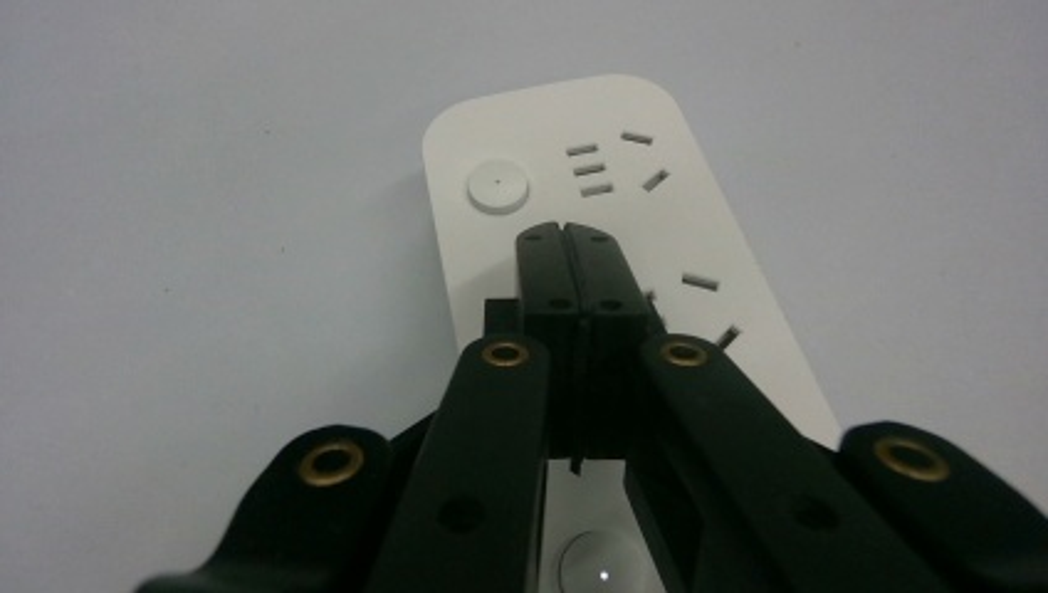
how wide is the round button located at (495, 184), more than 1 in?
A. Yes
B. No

B.

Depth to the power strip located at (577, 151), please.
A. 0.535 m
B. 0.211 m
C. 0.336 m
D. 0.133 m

D.

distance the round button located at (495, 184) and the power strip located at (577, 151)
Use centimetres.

2.3 cm

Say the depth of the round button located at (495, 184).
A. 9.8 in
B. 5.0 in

B.

